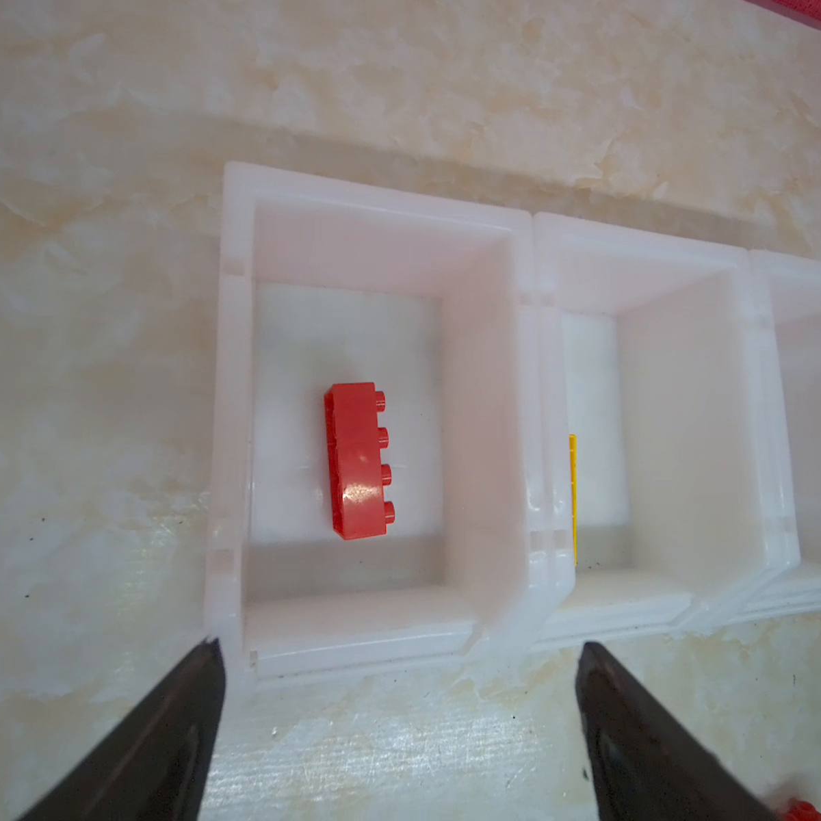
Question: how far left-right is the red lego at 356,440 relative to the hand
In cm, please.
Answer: Laterally, the red lego at 356,440 lies away from the gripper tips by 1.7 cm left.

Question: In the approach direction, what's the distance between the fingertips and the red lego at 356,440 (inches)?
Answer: Along the tool axis, the red lego at 356,440 sits beyond the tool tip by 4.5 in.

